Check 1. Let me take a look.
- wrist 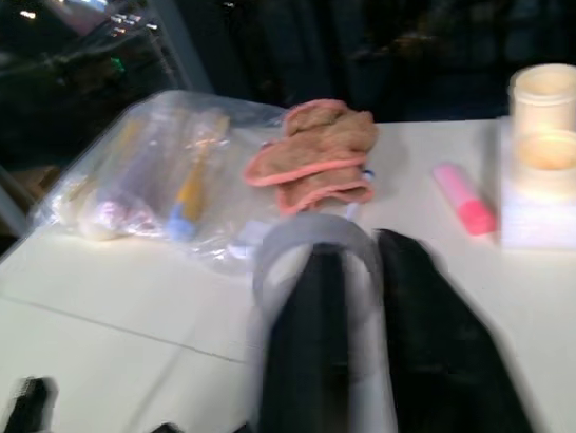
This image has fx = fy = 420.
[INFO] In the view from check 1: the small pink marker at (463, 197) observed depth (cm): 41.9
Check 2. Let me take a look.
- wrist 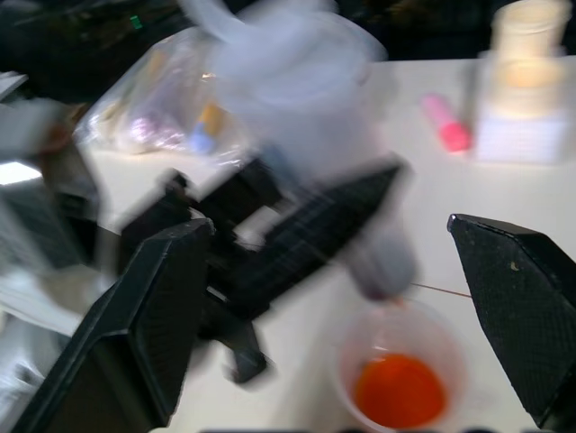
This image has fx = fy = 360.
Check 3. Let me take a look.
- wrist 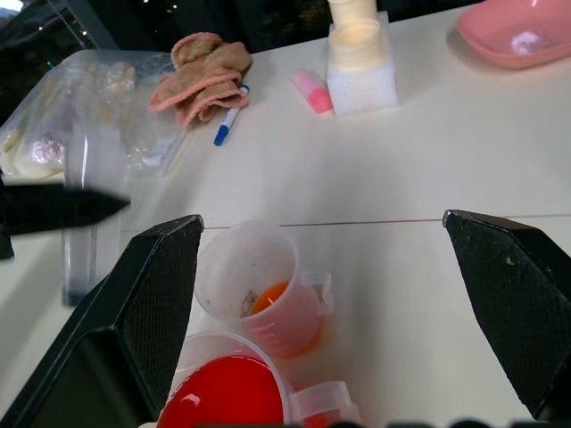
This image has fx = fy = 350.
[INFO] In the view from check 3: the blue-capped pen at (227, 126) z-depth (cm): 48.5
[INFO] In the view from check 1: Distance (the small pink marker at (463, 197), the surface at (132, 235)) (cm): 41.8
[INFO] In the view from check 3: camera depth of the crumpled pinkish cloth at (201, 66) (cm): 52.9
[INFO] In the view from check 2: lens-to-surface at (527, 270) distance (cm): 7.1
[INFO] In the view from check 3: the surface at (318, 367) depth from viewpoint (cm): 25.8
